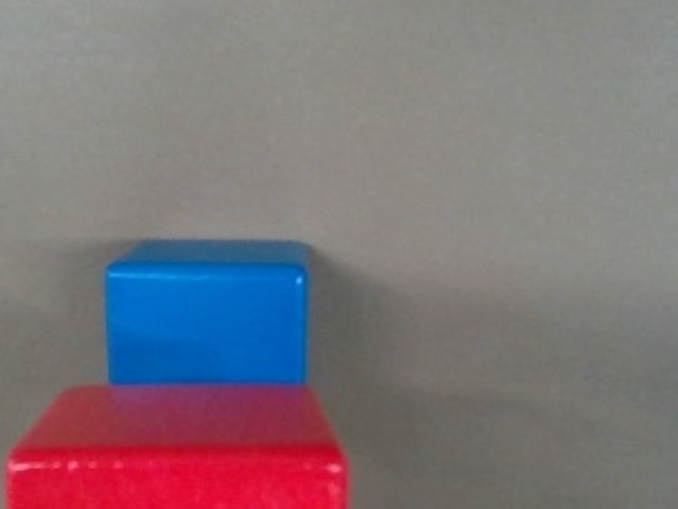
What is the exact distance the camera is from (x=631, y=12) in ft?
0.837

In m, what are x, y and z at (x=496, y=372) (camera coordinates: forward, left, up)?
(0.269, -0.047, -0.036)

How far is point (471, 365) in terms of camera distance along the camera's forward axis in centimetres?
26.9

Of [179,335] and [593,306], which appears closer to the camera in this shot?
[179,335]

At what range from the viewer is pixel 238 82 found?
25.4 cm

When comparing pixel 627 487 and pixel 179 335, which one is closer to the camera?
pixel 179 335

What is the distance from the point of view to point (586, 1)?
0.254 m

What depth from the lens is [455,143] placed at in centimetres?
25.9

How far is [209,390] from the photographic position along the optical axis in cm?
17.4

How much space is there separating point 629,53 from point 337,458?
6.84 inches

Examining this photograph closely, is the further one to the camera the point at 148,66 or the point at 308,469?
the point at 148,66

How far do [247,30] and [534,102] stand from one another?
83mm

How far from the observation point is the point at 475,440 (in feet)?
0.893

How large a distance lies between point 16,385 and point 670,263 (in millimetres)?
200

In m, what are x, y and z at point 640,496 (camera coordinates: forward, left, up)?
(0.277, -0.094, -0.076)

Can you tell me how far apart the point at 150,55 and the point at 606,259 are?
0.473 ft

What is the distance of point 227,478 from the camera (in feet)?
0.407

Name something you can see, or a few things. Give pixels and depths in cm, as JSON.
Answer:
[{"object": "blue block", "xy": [204, 315], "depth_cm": 21.9}]
